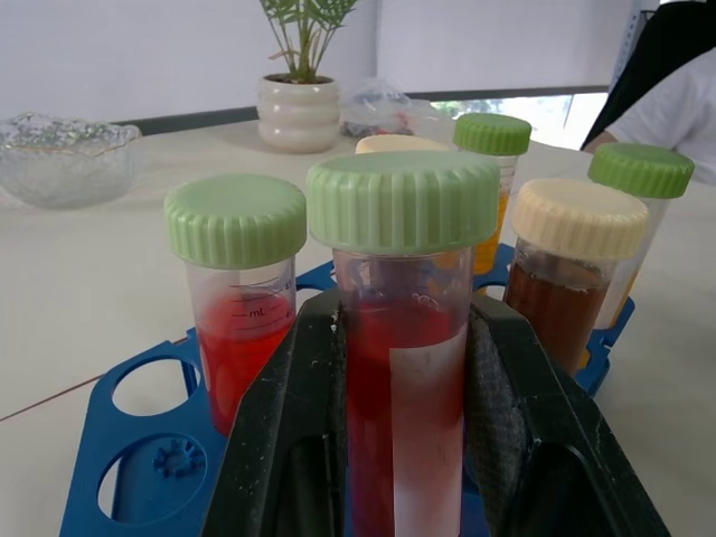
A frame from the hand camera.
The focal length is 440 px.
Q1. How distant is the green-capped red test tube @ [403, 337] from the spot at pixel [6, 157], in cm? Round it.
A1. About 45cm, straight-line.

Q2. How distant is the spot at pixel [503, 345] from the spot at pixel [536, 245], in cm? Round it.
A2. About 6cm, straight-line.

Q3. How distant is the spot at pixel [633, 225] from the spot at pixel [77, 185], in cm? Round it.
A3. About 43cm, straight-line.

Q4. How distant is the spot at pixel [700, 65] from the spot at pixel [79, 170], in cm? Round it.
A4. About 101cm, straight-line.

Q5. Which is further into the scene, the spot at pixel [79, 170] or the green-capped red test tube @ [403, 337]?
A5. The spot at pixel [79, 170] is deeper.

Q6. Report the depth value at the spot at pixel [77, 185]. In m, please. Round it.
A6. The camera is 0.39m from the spot at pixel [77, 185].

